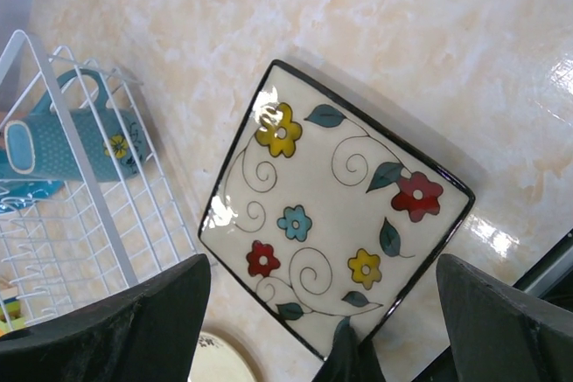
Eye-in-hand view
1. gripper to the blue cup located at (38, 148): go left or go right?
left
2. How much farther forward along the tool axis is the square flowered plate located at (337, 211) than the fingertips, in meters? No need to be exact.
0.13 meters
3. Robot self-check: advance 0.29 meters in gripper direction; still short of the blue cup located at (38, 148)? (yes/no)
no
